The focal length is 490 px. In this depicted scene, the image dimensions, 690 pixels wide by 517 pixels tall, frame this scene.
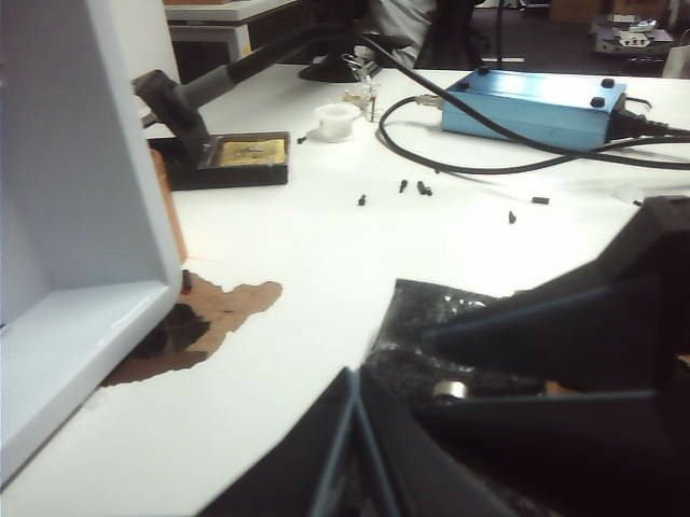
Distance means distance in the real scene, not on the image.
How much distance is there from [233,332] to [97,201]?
8.5 cm

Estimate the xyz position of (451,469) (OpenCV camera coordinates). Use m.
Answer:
(0.014, 0.030, 0.070)

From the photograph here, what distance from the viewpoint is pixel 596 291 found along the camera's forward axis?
12.1 cm

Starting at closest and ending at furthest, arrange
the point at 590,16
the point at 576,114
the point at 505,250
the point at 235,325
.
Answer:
the point at 235,325 → the point at 505,250 → the point at 576,114 → the point at 590,16

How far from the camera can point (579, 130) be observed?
1.291 ft

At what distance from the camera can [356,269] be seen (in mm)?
292

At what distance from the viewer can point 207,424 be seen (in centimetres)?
19.9

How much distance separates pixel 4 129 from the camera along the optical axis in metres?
0.184

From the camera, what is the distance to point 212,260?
0.986 ft

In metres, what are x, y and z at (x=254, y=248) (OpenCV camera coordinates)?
(-0.064, -0.008, 0.313)

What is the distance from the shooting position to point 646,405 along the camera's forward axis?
0.097 m

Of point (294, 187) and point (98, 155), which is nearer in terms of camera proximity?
point (98, 155)

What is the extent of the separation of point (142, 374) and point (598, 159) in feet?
1.075

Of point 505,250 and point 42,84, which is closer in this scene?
point 42,84

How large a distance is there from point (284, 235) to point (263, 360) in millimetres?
116

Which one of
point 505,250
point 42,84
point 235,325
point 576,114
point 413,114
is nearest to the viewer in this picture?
point 42,84

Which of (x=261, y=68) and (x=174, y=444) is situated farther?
(x=261, y=68)

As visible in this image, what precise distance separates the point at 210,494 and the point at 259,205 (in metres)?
0.221

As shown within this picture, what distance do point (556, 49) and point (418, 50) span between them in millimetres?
2035

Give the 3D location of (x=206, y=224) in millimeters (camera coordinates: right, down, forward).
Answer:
(-102, -25, 338)

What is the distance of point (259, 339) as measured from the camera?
23.8 cm

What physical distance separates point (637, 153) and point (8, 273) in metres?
0.425

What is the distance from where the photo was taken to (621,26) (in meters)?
3.031
